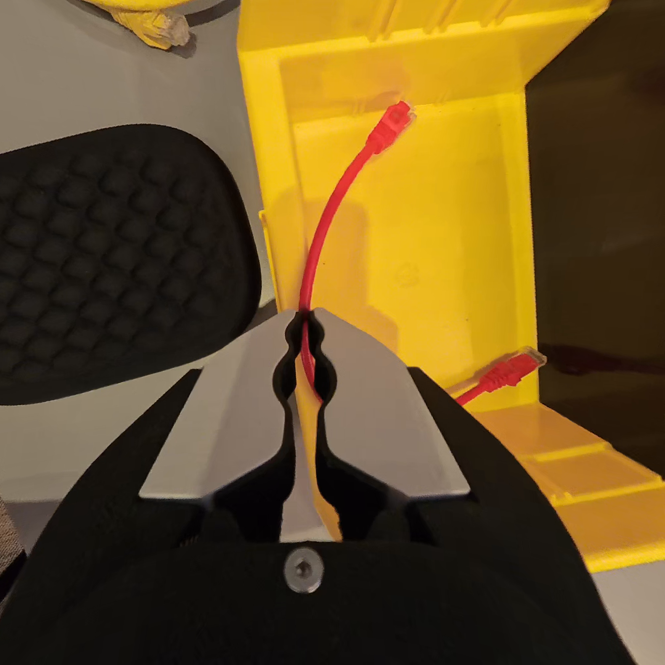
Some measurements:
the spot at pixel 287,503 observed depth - 8.6 in
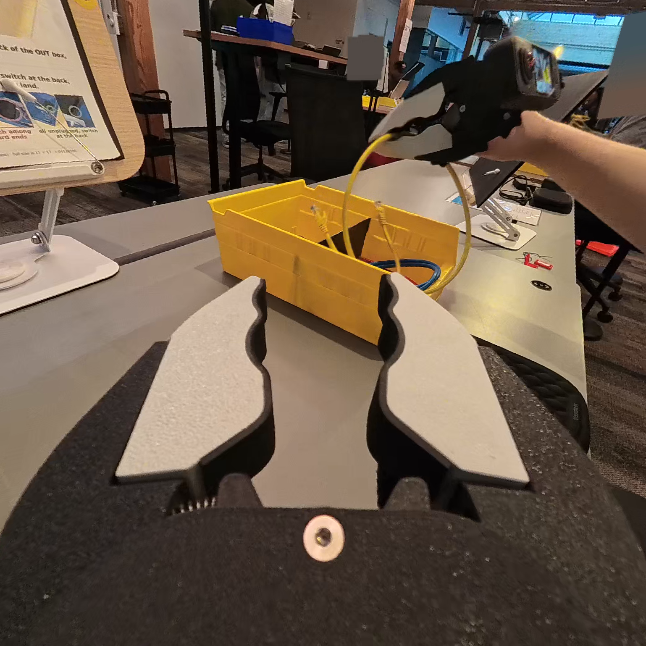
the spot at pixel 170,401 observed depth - 3.0 in
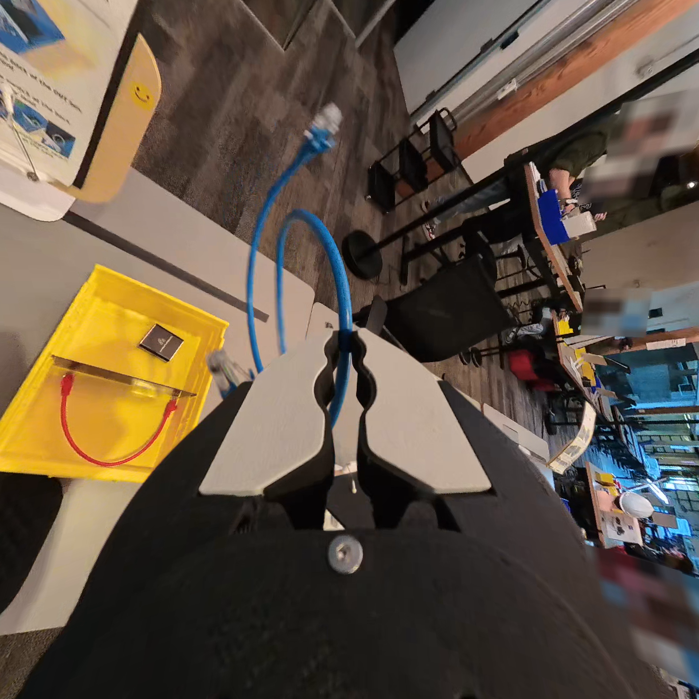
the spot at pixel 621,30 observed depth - 69.5 in
